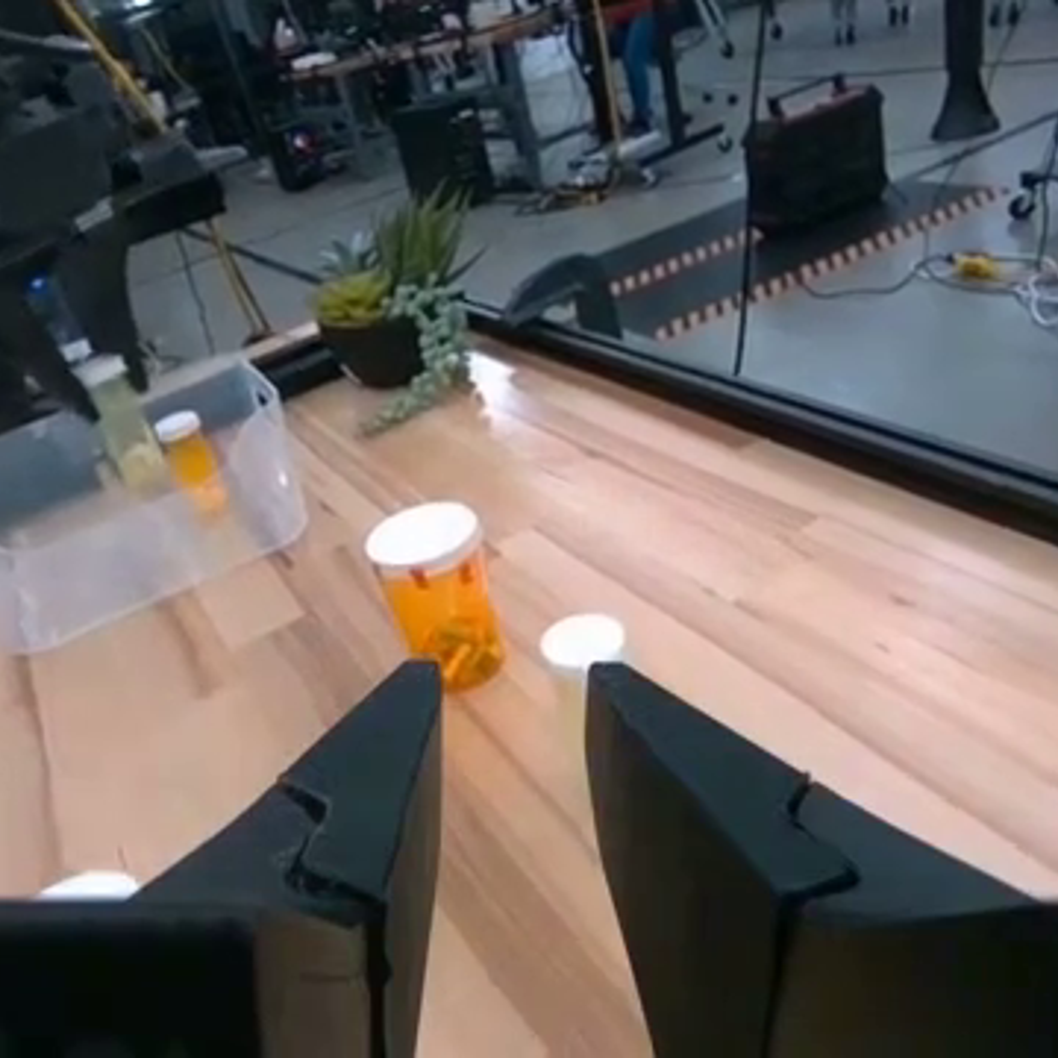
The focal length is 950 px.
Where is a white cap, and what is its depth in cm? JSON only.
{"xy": [424, 539], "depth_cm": 37.7}
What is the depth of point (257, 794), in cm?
37.5
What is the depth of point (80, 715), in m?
0.456
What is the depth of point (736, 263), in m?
3.219
